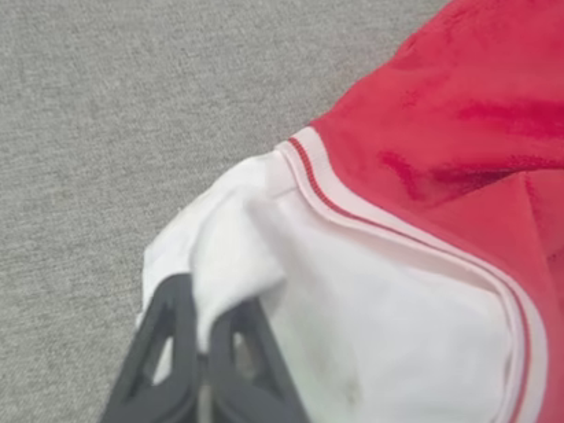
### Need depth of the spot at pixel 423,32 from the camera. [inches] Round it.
10 in

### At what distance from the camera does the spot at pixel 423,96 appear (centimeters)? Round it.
24 cm

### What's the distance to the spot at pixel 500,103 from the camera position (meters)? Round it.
0.23 m

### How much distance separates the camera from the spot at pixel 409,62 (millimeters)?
251 mm

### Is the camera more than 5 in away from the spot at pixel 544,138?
yes

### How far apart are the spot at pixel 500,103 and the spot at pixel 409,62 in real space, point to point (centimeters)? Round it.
4 cm

